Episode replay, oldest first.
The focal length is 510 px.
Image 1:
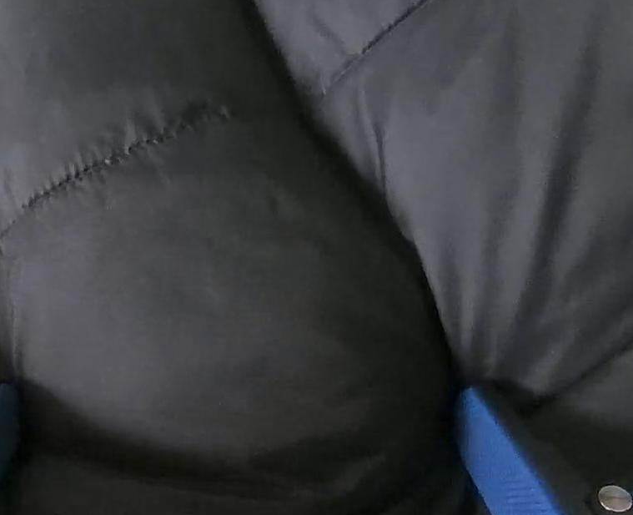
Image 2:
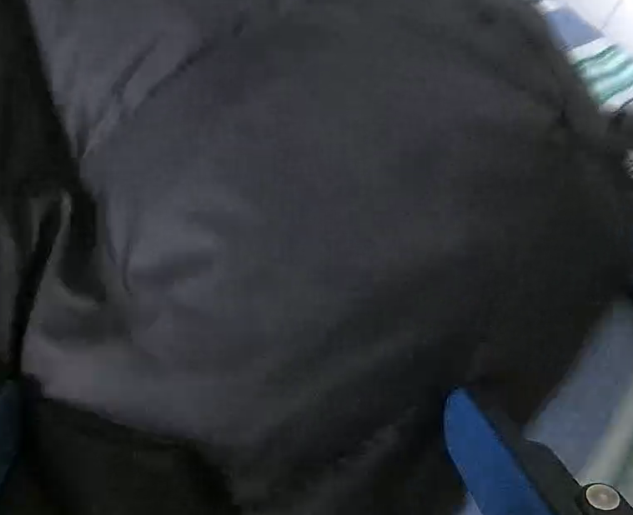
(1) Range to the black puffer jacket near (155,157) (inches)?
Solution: 4.2
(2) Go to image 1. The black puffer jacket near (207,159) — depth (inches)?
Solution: 4.2
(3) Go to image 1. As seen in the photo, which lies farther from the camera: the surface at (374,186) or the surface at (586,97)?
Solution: surface at (374,186)
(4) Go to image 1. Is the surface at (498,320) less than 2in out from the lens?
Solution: No
